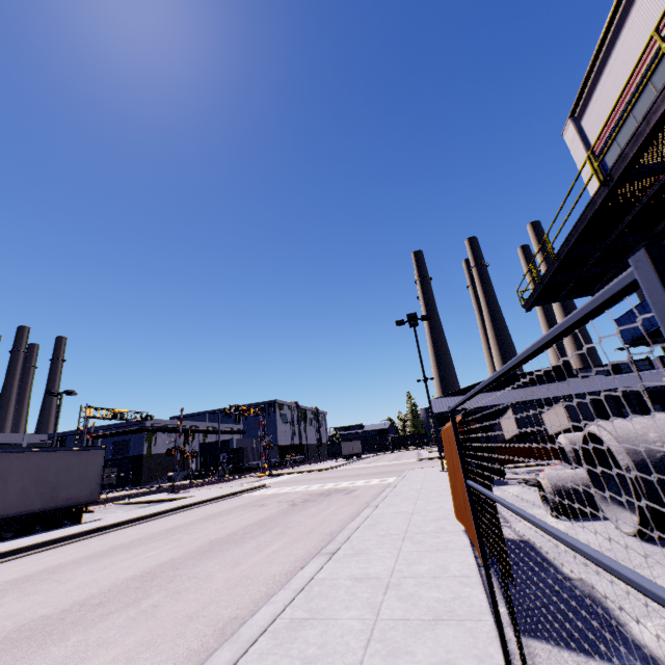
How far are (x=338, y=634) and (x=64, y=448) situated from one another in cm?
1892

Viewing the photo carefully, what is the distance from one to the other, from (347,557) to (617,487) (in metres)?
5.79

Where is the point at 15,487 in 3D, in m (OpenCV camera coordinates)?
(-13.78, 6.74, 14.43)

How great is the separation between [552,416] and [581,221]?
36.2 meters

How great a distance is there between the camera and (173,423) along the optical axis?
61.9 meters

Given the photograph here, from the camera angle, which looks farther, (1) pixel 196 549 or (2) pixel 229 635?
(1) pixel 196 549

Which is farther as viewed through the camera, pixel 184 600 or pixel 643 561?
pixel 184 600

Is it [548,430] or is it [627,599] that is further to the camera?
[548,430]

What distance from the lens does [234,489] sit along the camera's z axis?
24656 mm

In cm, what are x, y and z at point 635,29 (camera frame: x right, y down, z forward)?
(991, -991, 1088)

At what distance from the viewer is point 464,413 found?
3.53 meters

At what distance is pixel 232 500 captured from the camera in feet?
67.0

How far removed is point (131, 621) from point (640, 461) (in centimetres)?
855

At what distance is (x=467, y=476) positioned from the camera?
10.1ft

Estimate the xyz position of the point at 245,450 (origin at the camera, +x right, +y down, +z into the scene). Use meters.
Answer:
(-13.85, 18.83, 53.09)

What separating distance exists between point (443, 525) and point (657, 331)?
10.3 m

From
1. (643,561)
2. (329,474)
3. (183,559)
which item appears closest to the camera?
(643,561)

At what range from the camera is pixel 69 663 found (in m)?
4.15

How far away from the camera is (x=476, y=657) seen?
2.96 meters

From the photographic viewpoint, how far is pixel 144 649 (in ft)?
14.0

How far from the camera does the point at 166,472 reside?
59562mm

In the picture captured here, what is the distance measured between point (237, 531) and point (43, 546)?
719cm

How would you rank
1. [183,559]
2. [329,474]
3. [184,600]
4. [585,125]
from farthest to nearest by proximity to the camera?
1. [329,474]
2. [585,125]
3. [183,559]
4. [184,600]
